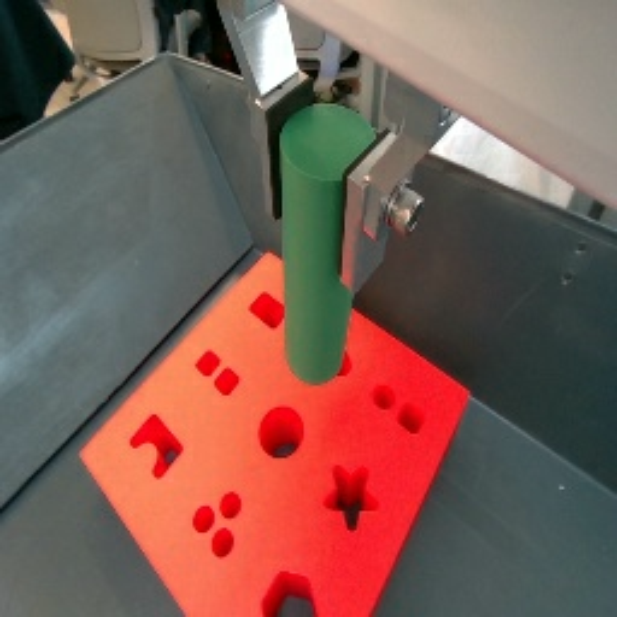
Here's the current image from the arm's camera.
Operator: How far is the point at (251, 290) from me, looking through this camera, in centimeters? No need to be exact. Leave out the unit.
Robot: 38
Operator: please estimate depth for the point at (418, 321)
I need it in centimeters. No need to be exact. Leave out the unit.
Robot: 38
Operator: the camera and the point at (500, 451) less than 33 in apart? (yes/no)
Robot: Yes.
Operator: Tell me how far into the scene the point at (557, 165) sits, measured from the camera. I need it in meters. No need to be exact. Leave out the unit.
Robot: 0.06
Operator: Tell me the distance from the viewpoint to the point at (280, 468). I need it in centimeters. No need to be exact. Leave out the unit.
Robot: 28
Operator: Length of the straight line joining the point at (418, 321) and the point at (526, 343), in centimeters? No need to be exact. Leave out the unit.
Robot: 10
